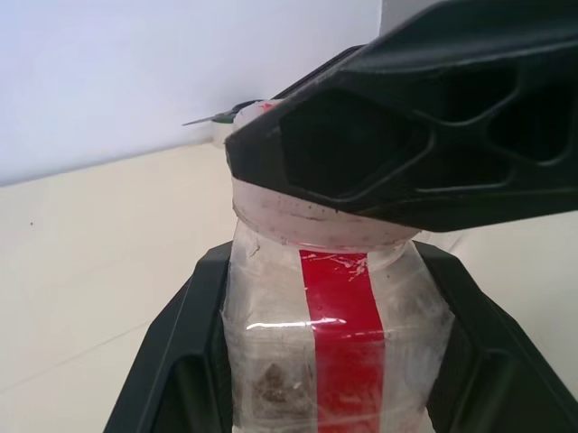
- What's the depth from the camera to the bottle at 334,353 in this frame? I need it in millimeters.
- Approximately 58 millimetres
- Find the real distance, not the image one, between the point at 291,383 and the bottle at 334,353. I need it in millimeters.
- Approximately 10 millimetres
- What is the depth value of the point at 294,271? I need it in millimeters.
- Approximately 63 millimetres
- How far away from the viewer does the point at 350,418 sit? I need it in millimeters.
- Approximately 65 millimetres
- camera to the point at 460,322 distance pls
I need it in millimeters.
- Approximately 60 millimetres
